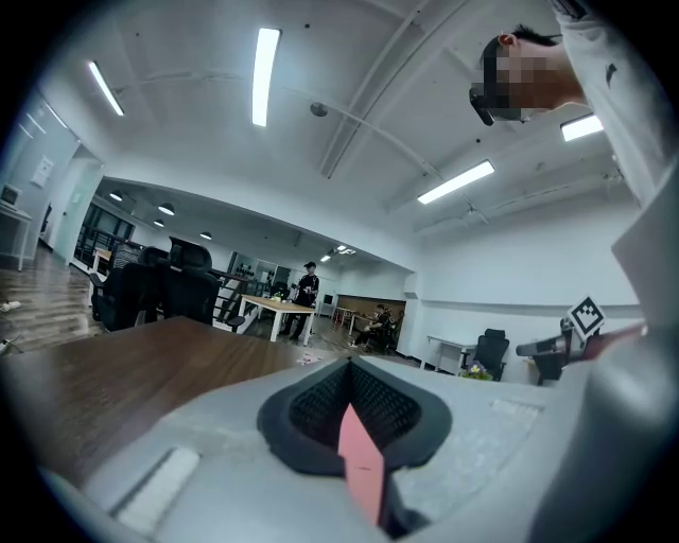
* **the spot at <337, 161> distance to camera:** 2.47 m
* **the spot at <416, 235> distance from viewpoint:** 3.73 m
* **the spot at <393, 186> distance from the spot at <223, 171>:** 3.19 m
